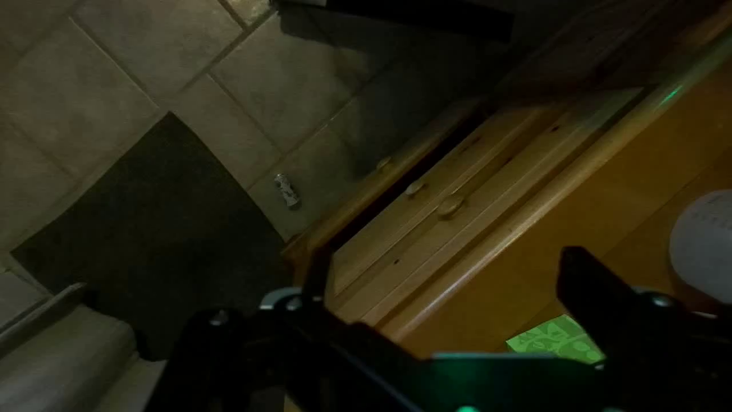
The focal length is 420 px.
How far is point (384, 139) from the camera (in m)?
1.251
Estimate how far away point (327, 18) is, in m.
1.155
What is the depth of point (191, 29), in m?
1.124
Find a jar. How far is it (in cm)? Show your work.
Location: (706, 246)
Opposite edges: (700, 197), (700, 291)
Size in pixels = 291 − 197 = 94 px
Actual size ≈ 9.3 cm
Depth = focal length × actual size / size in pixels = 420 × 9.3 / 94 = 41.6 cm
